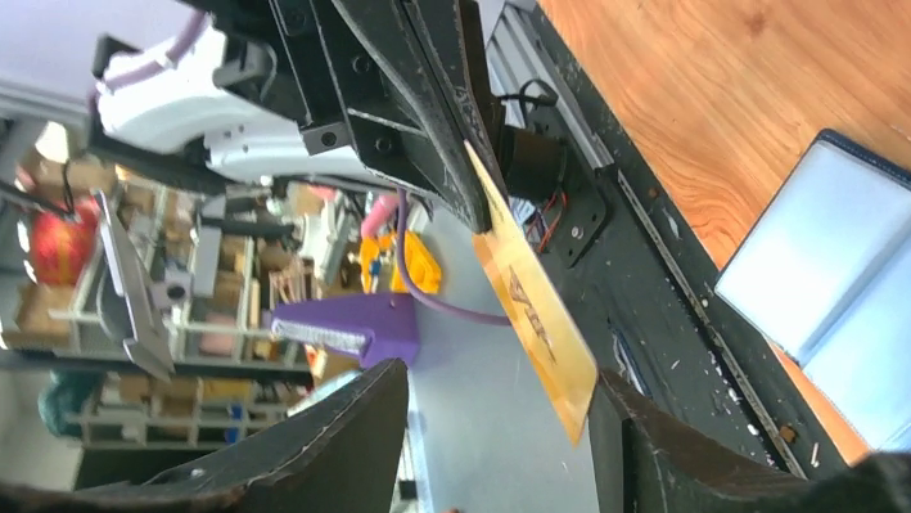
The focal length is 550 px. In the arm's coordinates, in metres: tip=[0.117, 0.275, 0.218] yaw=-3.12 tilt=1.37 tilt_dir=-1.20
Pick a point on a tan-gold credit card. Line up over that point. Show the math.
Tan-gold credit card: at (548, 331)
Going straight down, the gripper lands at: (549, 377)
Gap right in the picture ≈ 0.006 m
Gap up in the picture ≈ 0.011 m
Picture right, in the arm's axes = (cos(yaw), sin(yaw)) = (cos(-3.12), sin(-3.12)) = (-1.000, -0.022)
Picture up, in the arm's axes = (-sin(yaw), cos(yaw)) = (0.022, -1.000)
Move = gap right × picture right + gap up × picture up = 0.006 × (-1.000, -0.022) + 0.011 × (0.022, -1.000) = (-0.006, -0.011) m
Goal = tip + move = (0.117, 0.275) + (-0.006, -0.011) = (0.111, 0.264) m
Distance to move = √((-0.006)² + (-0.011)²) = 0.013 m
Lined up before moving (within 0.02 m)? 0.013 < 0.02, so yes
